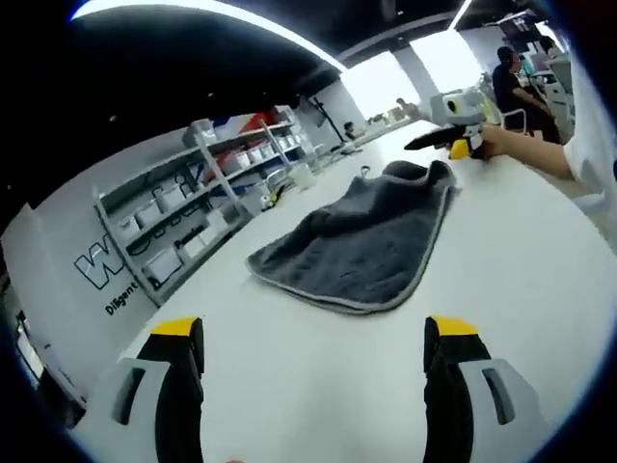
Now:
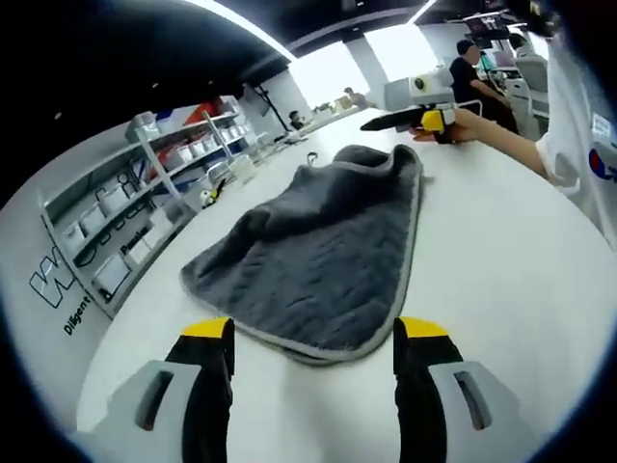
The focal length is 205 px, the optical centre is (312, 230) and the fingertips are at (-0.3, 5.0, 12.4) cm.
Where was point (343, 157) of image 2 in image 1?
[390, 171]
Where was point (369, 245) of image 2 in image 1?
[402, 238]
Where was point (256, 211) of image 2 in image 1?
[318, 212]
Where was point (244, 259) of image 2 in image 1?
[306, 249]
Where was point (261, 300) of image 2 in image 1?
[319, 275]
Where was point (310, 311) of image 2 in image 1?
[354, 280]
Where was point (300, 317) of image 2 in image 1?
[346, 284]
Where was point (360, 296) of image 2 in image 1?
[390, 270]
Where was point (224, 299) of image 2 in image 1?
[286, 276]
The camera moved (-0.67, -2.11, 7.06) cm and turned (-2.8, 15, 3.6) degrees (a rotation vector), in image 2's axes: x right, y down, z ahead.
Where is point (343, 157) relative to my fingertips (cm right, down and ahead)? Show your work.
In image 1: (390, 171)
Lens distortion: too large to triangulate
Estimated depth ≈ 31.0 cm
Right of the camera ≈ 5.0 cm
Down from the camera ≈ -11.6 cm
Offset = (right, down, depth) - fingertips = (5.0, -11.6, 31.0) - (-0.3, 5.0, 12.4) = (5.3, -16.6, 18.6) cm
Between the fingers? no
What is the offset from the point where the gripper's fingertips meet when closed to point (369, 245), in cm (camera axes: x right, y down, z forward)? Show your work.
In image 1: (402, 238)
Lens distortion: too large to triangulate
Estimated depth ≈ 18.3 cm
Right of the camera ≈ 5.3 cm
Down from the camera ≈ 1.4 cm
Offset = (right, down, depth) - fingertips = (5.3, 1.4, 18.3) - (-0.3, 5.0, 12.4) = (5.6, -3.6, 5.9) cm
Between the fingers? no
